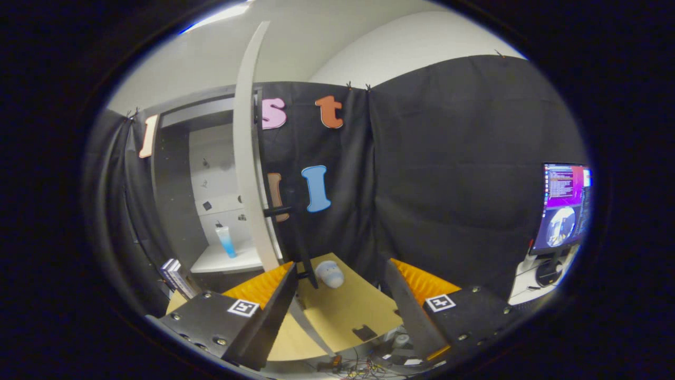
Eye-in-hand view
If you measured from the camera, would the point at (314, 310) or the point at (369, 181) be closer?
the point at (314, 310)

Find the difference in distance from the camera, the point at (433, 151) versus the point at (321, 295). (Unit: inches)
6.4 inches

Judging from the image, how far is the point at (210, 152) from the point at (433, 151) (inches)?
46.0 inches

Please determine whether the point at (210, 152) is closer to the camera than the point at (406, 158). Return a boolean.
true

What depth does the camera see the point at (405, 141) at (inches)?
40.0 inches

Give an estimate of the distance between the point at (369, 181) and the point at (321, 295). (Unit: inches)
36.4 inches

